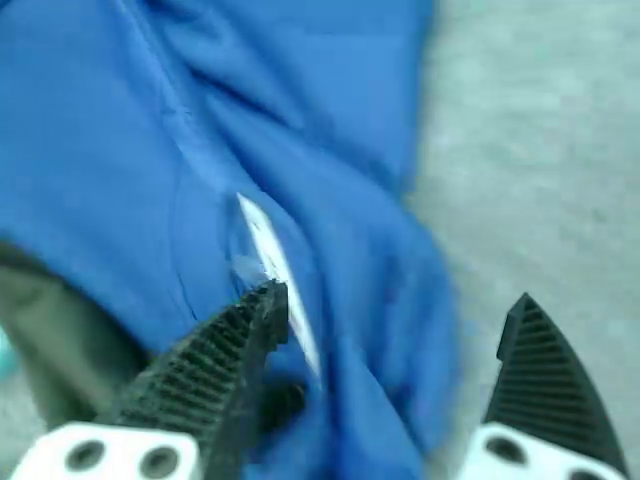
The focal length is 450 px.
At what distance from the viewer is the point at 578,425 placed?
0.079 metres

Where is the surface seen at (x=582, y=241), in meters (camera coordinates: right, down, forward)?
(0.108, 0.003, 0.185)

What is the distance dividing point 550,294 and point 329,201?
0.101m

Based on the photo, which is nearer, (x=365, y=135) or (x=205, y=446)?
(x=205, y=446)

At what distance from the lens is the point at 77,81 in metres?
0.175

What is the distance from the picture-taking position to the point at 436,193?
18.4 cm

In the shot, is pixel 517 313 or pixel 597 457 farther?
pixel 517 313

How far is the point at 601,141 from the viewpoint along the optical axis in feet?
0.578

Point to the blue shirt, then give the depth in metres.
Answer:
[251,131], 0.174 metres

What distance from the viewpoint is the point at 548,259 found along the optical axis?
18.7 centimetres

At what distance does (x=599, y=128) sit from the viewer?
0.175 meters

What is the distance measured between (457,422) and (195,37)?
7.66 inches

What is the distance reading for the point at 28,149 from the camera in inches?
6.90

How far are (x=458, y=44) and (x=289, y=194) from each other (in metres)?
0.085

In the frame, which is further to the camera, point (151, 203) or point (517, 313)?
point (151, 203)

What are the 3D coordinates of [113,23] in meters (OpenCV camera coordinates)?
(-0.075, -0.078, 0.170)

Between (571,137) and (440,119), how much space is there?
5.1 centimetres

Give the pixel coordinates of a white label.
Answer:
(271, 260)

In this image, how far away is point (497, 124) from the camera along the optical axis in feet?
0.581
